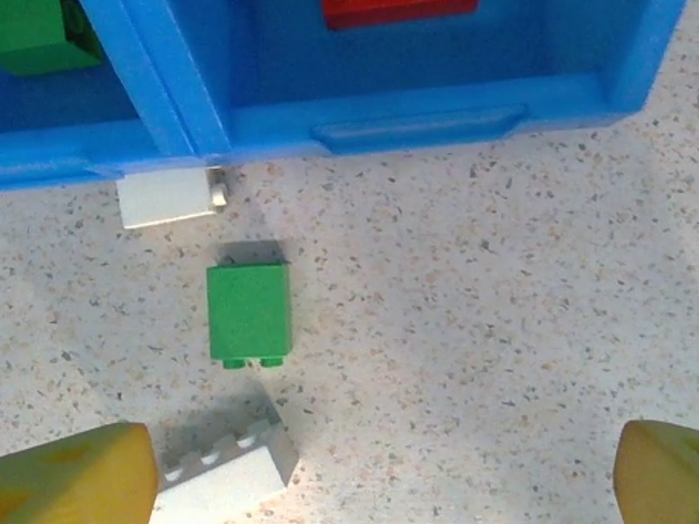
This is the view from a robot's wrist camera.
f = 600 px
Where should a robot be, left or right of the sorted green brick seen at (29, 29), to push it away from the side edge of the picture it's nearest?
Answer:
left
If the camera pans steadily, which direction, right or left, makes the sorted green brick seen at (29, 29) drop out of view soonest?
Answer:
right
